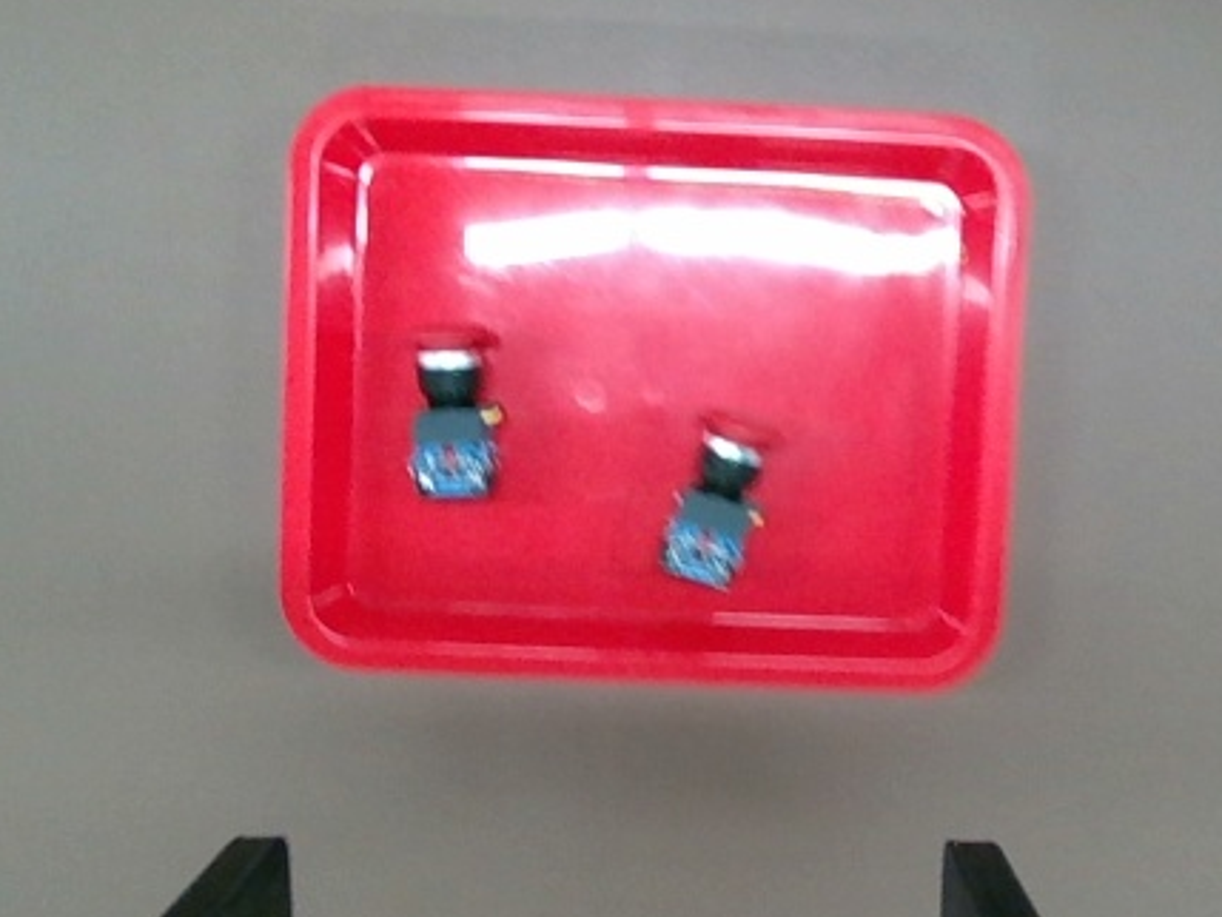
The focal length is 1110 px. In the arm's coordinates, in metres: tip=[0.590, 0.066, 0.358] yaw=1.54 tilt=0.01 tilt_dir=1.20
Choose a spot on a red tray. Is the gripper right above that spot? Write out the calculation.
Red tray: pixel (334, 608)
Spot straight below the gripper: (661, 507)
Gap right in the picture: about -0.154 m
Gap up in the picture: about -0.042 m
Picture right, in the arm's axes = (cos(yaw), sin(yaw)) = (cos(1.54), sin(1.54)) = (0.031, 1.000)
Picture up, in the arm's axes = (-sin(yaw), cos(yaw)) = (-1.000, 0.031)
Move = gap right * picture right + gap up * picture up = -0.154 * (0.031, 1.000) + (-0.042) * (-1.000, 0.031) = (0.037, -0.155) m
New position = tip + move = (0.590, 0.066) + (0.037, -0.155) = (0.627, -0.089) m
Length of the move = sqrt(0.037^2 + (-0.155)^2) = 0.159 m
Lined up (within 0.02 m)? 0.159 >= 0.02, so no
